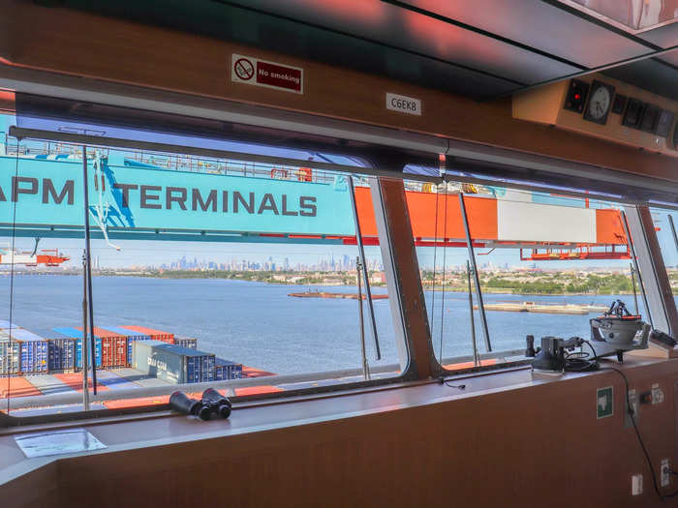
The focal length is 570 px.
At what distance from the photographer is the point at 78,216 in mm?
2447

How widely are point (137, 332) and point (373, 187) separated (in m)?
1.57

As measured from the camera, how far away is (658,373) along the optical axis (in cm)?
379

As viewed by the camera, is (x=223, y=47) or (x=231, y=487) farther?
(x=223, y=47)

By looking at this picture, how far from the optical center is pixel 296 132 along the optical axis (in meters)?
2.90

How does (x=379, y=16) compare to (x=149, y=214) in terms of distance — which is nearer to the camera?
(x=379, y=16)

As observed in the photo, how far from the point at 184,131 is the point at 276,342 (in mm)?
1750

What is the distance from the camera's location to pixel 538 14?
2.21m

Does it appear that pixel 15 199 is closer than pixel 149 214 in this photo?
Yes

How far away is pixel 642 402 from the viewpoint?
144 inches

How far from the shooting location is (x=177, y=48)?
225cm

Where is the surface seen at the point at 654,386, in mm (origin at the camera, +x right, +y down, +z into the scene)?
(2088, 879, 3742)

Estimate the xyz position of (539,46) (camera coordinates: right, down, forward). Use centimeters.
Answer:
(89, -93, 253)

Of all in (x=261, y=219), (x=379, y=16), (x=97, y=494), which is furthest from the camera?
(x=261, y=219)

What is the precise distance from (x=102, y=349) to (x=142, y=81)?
122 cm

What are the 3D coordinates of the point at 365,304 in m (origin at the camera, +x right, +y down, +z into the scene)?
(0.16, 0.31, 3.46)

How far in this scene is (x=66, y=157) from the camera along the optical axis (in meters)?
2.34

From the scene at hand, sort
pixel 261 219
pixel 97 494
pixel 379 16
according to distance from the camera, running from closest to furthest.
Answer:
pixel 97 494 < pixel 379 16 < pixel 261 219

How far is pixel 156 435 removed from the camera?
82.1 inches

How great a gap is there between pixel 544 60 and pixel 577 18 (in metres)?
0.47

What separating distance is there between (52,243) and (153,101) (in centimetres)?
75

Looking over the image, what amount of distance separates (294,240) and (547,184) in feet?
6.00

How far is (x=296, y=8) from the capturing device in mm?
2145
